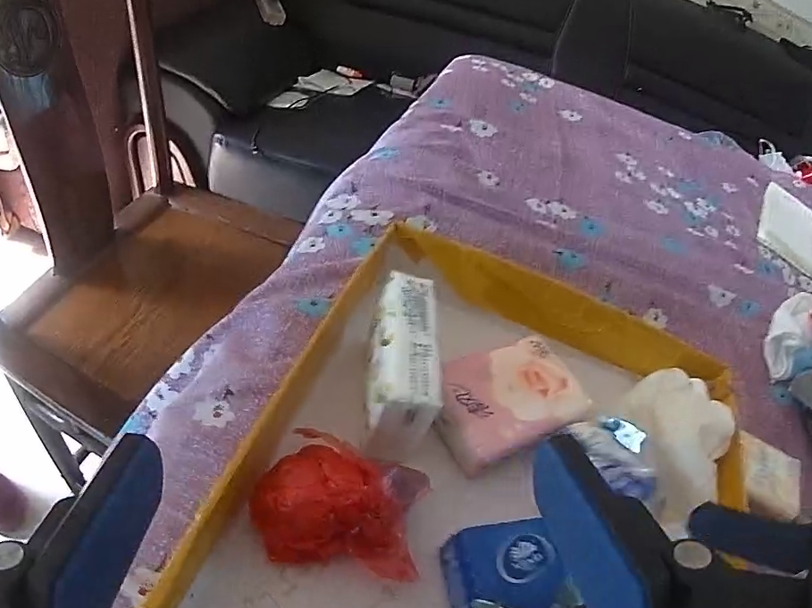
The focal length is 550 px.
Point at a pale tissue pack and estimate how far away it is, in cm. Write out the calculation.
Pixel: (404, 366)
Edges: (368, 364), (440, 368)
Apparent size = sqrt((440 - 368)^2 + (368 - 364)^2) = 72 px
Real size: about 3.0 cm
Depth = focal length * real size / apparent size = 550 * 3.0 / 72 = 22.9 cm
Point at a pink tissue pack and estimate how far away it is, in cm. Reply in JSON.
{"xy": [503, 398], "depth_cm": 25.5}
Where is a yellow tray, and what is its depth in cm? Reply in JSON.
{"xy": [488, 281], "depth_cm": 31.0}
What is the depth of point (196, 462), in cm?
23.7
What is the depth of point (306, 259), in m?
0.348
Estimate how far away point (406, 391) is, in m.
0.215
